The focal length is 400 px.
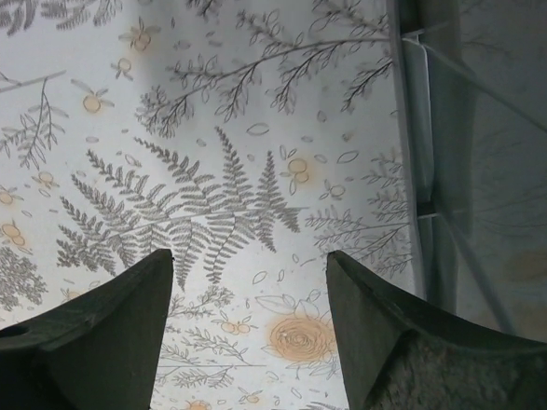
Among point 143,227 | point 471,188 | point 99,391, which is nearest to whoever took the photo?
point 99,391

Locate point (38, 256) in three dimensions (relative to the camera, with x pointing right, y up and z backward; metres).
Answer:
(-0.150, -0.033, -0.248)

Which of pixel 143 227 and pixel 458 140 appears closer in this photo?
pixel 458 140

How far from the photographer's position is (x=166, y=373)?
296mm

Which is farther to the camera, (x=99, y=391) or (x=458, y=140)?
(x=458, y=140)

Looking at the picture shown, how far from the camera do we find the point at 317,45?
17.4cm

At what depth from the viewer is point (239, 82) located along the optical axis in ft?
0.604

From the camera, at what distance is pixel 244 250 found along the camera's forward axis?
0.232m

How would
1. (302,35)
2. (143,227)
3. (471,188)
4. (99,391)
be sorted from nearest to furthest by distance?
(99,391) → (302,35) → (471,188) → (143,227)

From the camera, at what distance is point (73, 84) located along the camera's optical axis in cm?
19.0

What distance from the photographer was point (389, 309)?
9.0 centimetres

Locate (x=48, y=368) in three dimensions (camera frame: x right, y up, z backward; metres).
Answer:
(-0.033, -0.024, -0.057)

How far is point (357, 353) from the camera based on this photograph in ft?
0.351

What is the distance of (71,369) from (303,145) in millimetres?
151

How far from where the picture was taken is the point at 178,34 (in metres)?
0.175

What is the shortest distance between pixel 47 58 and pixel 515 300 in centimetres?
27.4

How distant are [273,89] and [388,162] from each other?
6.5 cm

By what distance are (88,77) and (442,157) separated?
0.173 meters

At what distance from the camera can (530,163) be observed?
7.57 inches

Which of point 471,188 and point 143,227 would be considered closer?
point 471,188

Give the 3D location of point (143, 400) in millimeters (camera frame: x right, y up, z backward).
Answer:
(-36, -55, -110)

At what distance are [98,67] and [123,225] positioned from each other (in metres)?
0.089

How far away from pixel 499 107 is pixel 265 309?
0.167m
